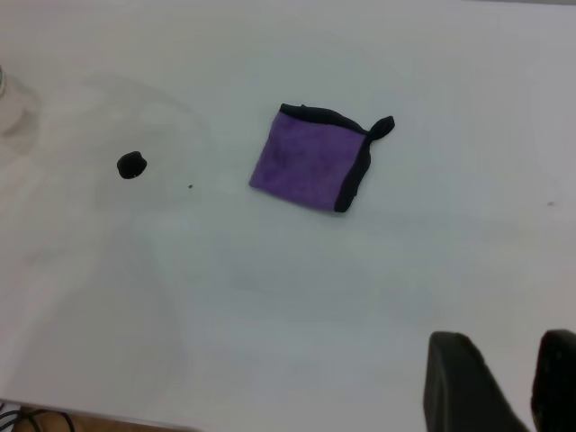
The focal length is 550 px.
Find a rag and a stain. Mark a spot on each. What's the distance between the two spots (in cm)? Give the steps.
Rag: pixel (306, 166), depth ≈ 58.9 cm
Stain: pixel (132, 165), depth ≈ 61.0 cm
Difference in the image plane ≈ 19.2 cm
Depth difference = 61.0 − 58.9 = 2.1 cm
Distance = √(difference in the image plane² + depth difference²) = √(19.2² + 2.1²) = 19.3 cm
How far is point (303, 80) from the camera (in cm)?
66.3
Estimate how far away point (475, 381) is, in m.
0.098
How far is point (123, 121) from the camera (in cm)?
64.5
